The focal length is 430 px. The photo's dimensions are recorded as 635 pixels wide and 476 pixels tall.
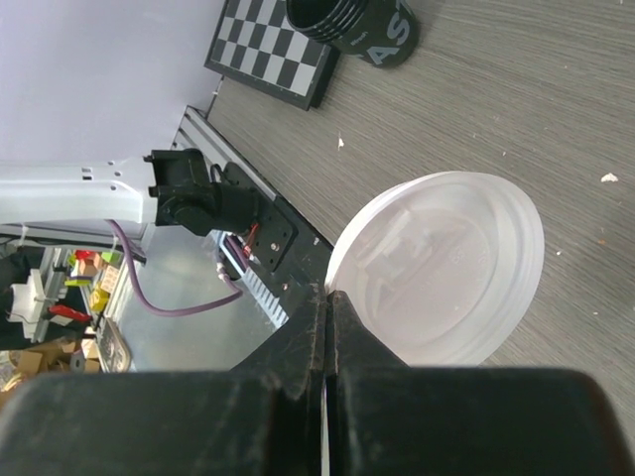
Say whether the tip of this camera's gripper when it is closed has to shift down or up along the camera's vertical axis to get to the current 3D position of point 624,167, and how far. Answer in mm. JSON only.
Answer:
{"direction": "up", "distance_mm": 70}

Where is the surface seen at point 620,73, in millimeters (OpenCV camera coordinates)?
(218, -118, 298)

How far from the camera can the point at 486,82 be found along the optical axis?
1.225ft

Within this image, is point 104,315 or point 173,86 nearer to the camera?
point 173,86

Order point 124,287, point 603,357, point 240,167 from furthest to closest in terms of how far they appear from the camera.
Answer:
1. point 124,287
2. point 240,167
3. point 603,357

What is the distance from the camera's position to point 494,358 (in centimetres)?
33.9

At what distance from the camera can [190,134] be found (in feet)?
2.54

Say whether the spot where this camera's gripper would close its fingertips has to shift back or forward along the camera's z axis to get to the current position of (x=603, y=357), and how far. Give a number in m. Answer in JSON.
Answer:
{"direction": "forward", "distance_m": 0.135}

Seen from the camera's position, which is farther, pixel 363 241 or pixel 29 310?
pixel 29 310

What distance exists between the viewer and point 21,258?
1.43 metres

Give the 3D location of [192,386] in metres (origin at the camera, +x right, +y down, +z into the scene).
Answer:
(-0.010, 0.012, 0.034)

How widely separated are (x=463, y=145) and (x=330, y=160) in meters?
0.17

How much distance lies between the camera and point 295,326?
10.3 cm

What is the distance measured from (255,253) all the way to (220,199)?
0.09 m

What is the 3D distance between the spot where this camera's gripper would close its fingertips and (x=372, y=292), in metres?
0.02

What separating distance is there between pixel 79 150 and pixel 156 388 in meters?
0.82

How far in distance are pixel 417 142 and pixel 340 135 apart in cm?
10.8

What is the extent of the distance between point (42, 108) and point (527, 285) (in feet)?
2.46

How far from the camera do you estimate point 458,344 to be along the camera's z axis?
0.583ft

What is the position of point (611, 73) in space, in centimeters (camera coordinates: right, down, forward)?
(21.5, -12.0, 30.2)

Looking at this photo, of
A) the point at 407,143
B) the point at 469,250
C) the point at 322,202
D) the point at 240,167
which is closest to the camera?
the point at 469,250

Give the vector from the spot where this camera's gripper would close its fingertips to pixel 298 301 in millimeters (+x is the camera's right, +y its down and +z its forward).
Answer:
(-26, 56, 362)

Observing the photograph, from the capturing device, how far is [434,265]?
0.17 metres

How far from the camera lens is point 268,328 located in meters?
0.55

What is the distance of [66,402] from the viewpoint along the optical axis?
0.03 meters

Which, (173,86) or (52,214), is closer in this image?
(52,214)

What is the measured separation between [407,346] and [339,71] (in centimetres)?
41.8
